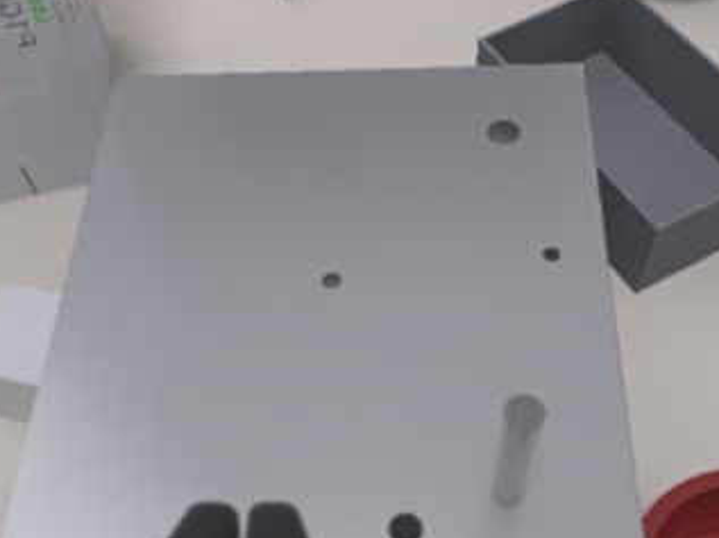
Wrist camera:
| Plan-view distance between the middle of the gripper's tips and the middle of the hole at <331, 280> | 91 mm |
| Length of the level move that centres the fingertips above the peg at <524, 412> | 53 mm |
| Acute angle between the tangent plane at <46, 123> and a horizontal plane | 90 degrees |
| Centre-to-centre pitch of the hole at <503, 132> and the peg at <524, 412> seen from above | 100 mm |
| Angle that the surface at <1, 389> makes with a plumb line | 1 degree |
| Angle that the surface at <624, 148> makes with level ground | 0 degrees |
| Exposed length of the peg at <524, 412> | 36 mm |
